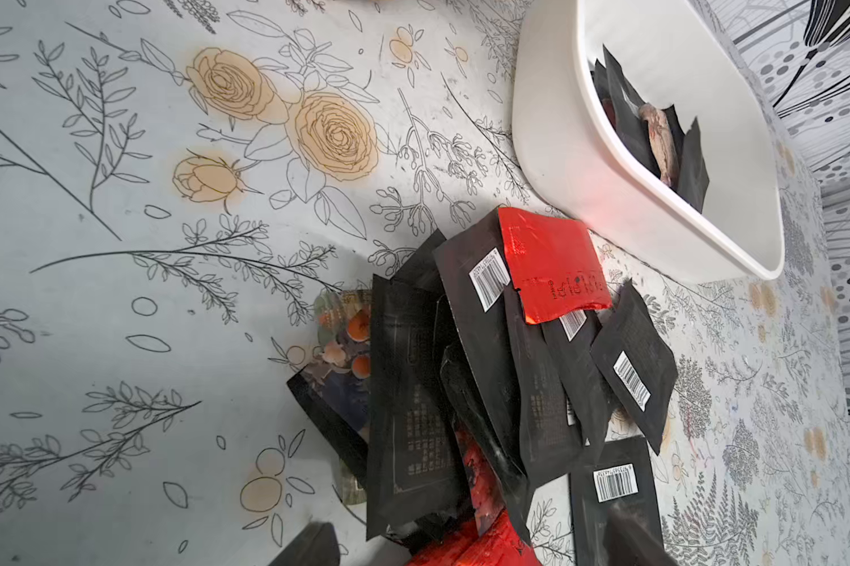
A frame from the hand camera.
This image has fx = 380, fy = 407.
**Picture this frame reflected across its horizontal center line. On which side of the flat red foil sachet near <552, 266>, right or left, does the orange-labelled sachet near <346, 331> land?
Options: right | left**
left

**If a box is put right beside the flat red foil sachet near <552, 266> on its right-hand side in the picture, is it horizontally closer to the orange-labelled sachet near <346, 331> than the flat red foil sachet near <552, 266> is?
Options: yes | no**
no

